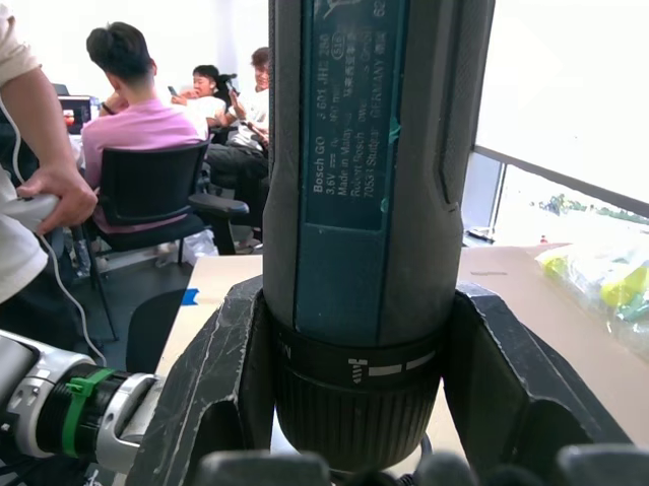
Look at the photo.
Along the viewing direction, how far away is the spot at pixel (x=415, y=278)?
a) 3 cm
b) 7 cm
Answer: b
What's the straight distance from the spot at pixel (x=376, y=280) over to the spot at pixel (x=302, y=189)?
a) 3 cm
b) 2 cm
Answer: b
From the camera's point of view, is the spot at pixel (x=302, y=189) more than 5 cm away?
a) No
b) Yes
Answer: b
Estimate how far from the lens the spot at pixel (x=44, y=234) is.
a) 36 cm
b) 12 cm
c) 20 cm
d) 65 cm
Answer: d
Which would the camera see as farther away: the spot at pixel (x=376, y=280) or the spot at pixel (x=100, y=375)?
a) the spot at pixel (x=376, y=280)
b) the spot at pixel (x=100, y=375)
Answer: b
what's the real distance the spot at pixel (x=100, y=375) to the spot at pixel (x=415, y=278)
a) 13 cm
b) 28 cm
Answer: b
